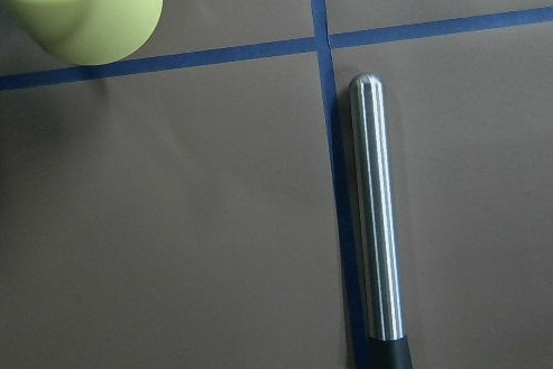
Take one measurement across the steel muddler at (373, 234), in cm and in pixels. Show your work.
Actual size ≈ 2.6 cm
Edges: (357, 236), (395, 233)
Apparent size = √((395 − 357)² + (236 − 233)²) = 38 px
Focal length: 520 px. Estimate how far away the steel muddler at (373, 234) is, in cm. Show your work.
Depth = focal length × actual size ÷ apparent size = 520 × 2.6 ÷ 38 = 35.6 cm
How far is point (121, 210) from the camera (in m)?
0.36
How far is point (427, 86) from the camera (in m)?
0.35
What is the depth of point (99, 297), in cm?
35.7
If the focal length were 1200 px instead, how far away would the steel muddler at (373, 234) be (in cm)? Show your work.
Depth = focal length × actual size ÷ apparent size = 1200 × 2.6 ÷ 38 = 82.1 cm
